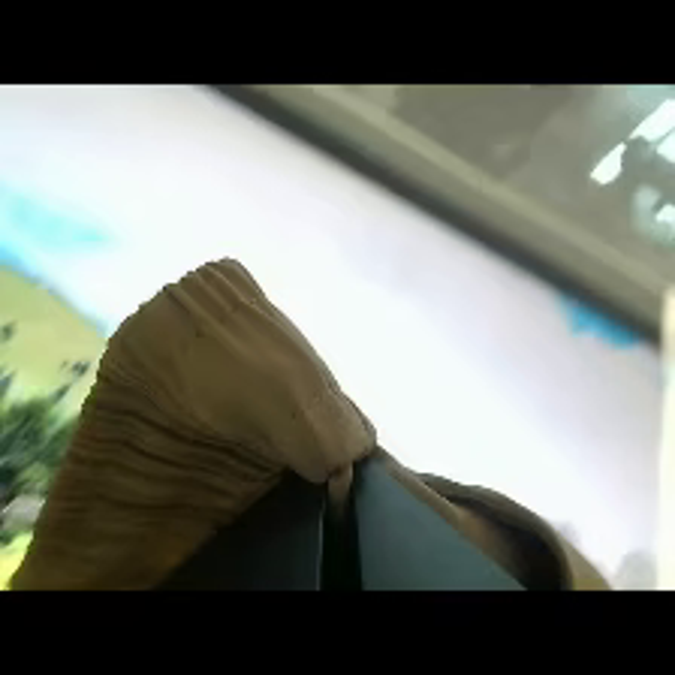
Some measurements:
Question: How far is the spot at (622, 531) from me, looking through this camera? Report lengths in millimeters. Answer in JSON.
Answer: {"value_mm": 647}

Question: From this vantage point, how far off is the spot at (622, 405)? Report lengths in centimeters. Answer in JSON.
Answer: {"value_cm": 74.5}

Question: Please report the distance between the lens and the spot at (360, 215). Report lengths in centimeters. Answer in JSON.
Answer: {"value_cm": 75.7}

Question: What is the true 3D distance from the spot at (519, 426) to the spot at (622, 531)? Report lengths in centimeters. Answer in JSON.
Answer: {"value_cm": 12.7}

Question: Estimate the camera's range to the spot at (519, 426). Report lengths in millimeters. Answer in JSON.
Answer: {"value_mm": 674}

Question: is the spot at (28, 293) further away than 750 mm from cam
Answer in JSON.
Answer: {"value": false}

